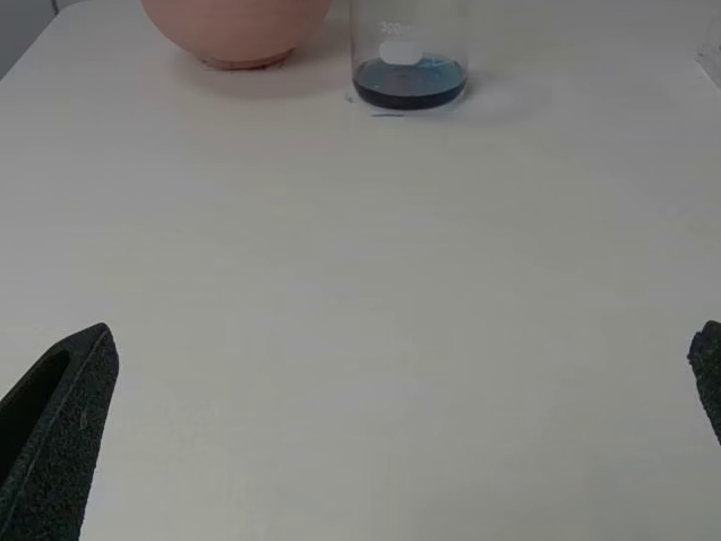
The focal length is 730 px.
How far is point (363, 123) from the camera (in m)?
0.437
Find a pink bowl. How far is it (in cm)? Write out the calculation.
Position in the image: (235, 13)
Opposite edges: (149, 17), (324, 17)
Span in pixels = 324 - 149 = 175 px
Real span ~ 11.5 cm
Distance = focal length * real span / span in pixels = 730 * 11.5 / 175 = 48.0 cm
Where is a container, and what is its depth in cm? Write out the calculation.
Position in the image: (406, 18)
Opposite edges: (351, 38), (469, 38)
Span in pixels = 469 - 351 = 118 px
Real span ~ 7.3 cm
Distance = focal length * real span / span in pixels = 730 * 7.3 / 118 = 45.2 cm
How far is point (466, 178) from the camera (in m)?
0.392
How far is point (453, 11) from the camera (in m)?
0.442
